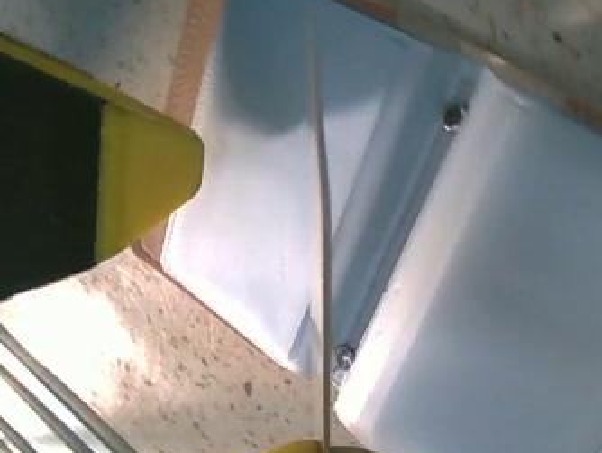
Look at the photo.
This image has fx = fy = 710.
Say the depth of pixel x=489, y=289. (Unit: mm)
153 mm
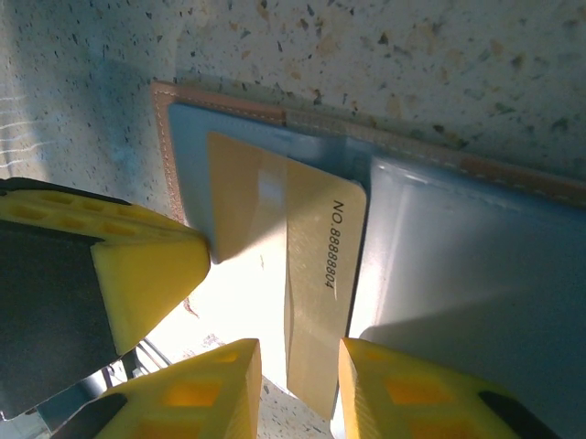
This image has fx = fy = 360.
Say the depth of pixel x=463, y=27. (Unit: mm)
60 mm
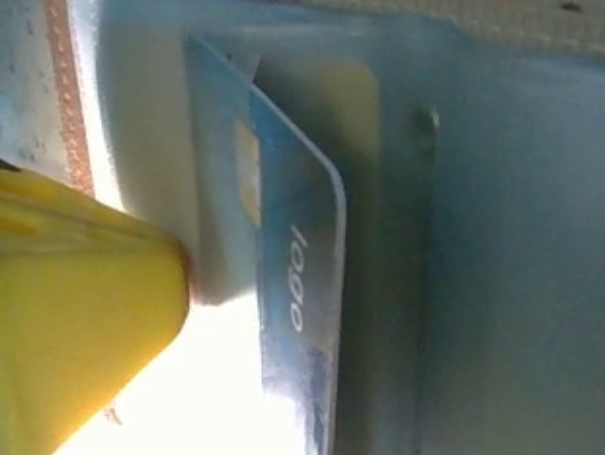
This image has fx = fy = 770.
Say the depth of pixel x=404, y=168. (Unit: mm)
93 mm
